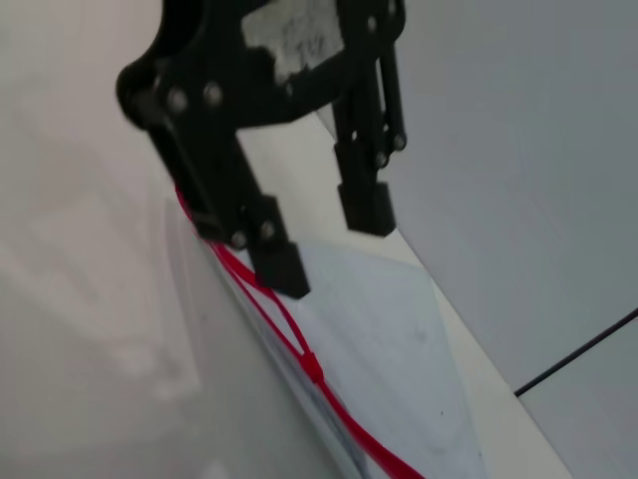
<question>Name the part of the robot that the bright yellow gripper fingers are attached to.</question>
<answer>The gripper fingers are black, not yellow; they attach to a black gripper body.</answer>
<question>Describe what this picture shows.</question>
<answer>A black gripper with two blocky fingers hangs over a pale, translucent item with a red cord or strip along it, against light-coloured surfaces.</answer>
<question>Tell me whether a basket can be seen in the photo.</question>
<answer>No, there isn't one.</answer>
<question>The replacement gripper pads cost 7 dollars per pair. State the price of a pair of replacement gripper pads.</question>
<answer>7 dollars</answer>
<question>which one closer to camera, the spot at (474, 113) or the point near (311, 364)?</question>
<answer>The point near (311, 364) is closer.</answer>
<question>Work out how far the point near (394, 340) is from the camera's viewpoint.</question>
<answer>41.5 cm.</answer>
